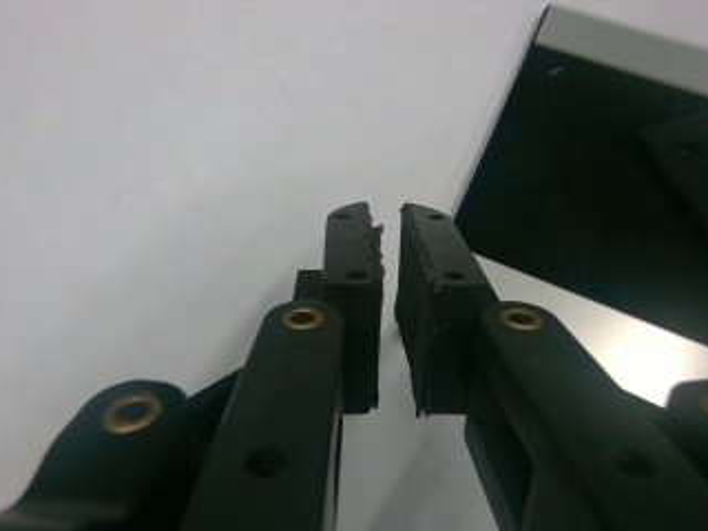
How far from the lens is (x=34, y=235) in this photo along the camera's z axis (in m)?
0.136

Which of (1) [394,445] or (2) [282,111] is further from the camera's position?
(2) [282,111]

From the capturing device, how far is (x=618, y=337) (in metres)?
0.123

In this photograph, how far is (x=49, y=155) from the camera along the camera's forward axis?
15.0 cm

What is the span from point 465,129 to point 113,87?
0.123 meters

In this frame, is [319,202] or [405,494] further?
[319,202]

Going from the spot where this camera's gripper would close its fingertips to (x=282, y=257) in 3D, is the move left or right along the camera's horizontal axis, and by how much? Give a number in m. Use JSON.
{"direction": "left", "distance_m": 0.025}

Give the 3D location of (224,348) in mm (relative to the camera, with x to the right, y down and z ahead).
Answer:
(-33, 21, 121)

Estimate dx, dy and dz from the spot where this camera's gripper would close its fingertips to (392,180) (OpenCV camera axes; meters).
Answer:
(0.007, -0.022, 0.043)

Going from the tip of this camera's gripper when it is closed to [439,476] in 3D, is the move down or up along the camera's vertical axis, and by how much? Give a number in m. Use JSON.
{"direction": "down", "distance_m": 0.052}

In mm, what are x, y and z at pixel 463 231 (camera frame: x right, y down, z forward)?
(31, -10, 137)

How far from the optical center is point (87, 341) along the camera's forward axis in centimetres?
12.0

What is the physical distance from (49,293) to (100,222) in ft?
0.080

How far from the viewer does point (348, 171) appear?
0.498ft

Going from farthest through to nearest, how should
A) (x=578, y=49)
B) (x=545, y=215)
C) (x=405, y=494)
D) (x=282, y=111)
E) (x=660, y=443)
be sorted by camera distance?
(x=578, y=49) → (x=282, y=111) → (x=545, y=215) → (x=405, y=494) → (x=660, y=443)

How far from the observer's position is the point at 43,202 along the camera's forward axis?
142mm

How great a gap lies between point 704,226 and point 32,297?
0.185m

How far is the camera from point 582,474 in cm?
4.8

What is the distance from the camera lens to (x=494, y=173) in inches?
5.83

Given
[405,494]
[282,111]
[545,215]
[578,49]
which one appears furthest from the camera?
[578,49]

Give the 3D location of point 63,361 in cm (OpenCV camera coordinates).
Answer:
(-7.2, 2.4, 11.8)

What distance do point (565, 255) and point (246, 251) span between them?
89 millimetres

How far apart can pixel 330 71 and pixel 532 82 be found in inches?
2.84

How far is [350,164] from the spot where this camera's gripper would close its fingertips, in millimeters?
54

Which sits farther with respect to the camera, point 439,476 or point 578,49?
point 578,49

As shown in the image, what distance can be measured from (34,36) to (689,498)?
23.0cm

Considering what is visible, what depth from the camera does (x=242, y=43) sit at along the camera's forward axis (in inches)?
7.14
